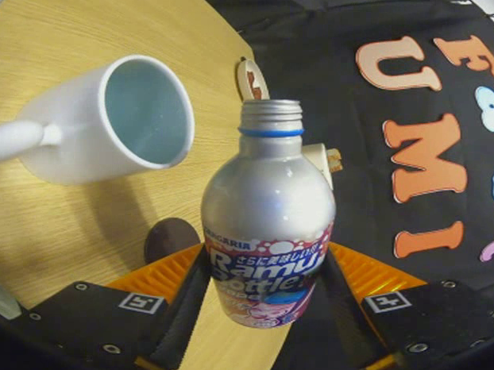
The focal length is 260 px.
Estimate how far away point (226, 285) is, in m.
0.118
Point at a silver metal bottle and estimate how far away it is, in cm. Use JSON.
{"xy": [268, 209], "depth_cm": 9.9}
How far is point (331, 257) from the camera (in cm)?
12.1
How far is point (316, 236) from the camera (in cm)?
10.7
